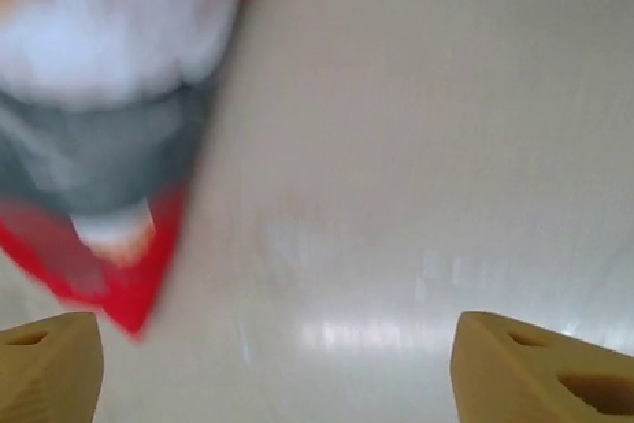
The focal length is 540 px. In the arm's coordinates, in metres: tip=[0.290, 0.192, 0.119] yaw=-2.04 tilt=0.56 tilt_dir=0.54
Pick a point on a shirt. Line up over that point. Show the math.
Shirt: pixel (71, 23)
Where the gripper would land: (426, 192)
Error right in the image ≈ -0.110 m
Error up in the image ≈ 0.058 m
Image right, in the arm's axes = (cos(yaw), sin(yaw)) = (cos(-2.04), sin(-2.04)) = (-0.452, -0.892)
Image up, in the arm's axes = (-sin(yaw), cos(yaw)) = (0.892, -0.452)
Move = error right * image right + error up * image up = -0.110 * (-0.452, -0.892) + 0.058 * (0.892, -0.452) = (0.101, 0.072) m
New position = tip + move = (0.290, 0.192) + (0.101, 0.072) = (0.391, 0.264) m
Length of the move = sqrt(0.101^2 + 0.072^2) = 0.124 m
Already lined up (within 0.02 m)? 0.124 >= 0.02, so no
